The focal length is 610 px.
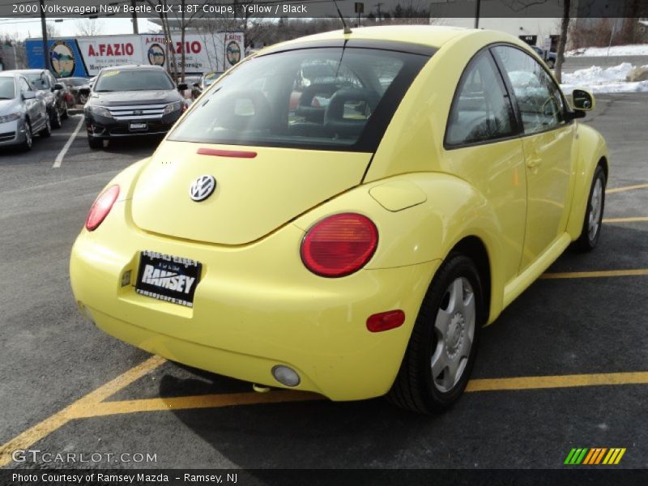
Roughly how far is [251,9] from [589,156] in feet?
140

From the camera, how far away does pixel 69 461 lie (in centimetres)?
255

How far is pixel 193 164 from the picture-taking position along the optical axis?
2.81m

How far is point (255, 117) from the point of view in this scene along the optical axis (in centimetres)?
308

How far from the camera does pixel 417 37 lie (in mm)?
3176

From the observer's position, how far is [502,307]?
3.17 metres

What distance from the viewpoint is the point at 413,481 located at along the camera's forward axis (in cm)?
238

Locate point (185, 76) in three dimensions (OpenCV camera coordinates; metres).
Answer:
(-8.67, -10.46, 38.50)

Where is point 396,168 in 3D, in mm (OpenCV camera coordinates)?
(307, -317, 2596)

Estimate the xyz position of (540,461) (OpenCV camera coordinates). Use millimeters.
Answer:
(873, 880, 2471)

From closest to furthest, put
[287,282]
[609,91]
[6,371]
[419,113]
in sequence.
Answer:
[287,282] → [419,113] → [6,371] → [609,91]

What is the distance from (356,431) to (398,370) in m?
0.41

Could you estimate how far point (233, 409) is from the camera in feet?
9.51

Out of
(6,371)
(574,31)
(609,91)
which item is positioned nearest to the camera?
(6,371)

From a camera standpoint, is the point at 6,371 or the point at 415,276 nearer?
the point at 415,276

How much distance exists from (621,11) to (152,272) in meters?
69.8

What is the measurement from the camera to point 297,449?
2.59 meters

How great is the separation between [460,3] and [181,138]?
62.9m

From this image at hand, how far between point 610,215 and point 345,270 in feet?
15.4

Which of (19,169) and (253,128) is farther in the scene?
(19,169)

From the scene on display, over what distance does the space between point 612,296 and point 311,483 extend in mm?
2695

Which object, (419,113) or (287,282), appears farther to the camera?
(419,113)

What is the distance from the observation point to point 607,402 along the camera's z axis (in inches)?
113
